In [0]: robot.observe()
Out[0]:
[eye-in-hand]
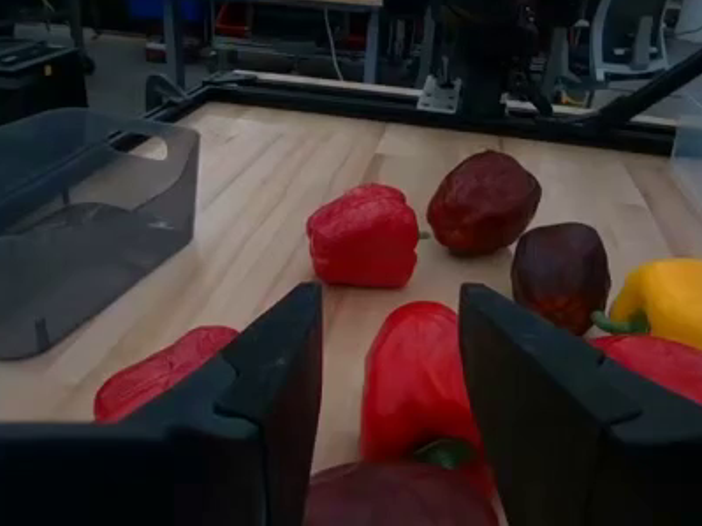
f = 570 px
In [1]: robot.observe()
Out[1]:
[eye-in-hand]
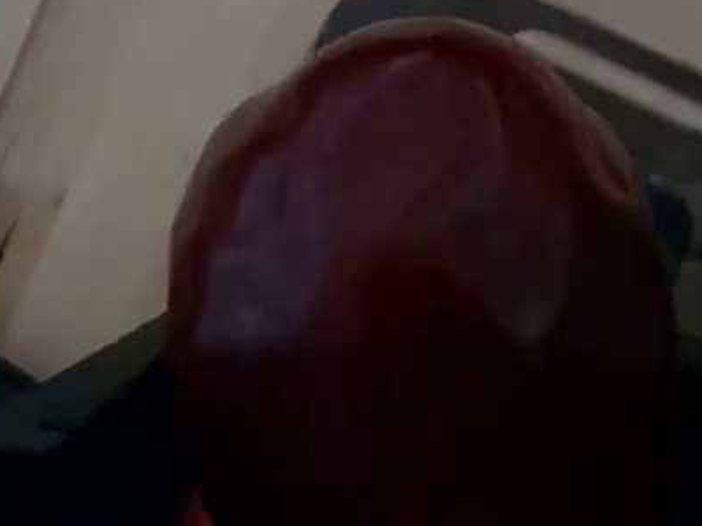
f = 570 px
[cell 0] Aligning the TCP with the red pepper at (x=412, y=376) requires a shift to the right.
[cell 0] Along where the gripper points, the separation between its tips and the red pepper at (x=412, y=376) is 101 millimeters.
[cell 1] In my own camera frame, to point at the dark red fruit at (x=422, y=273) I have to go up.
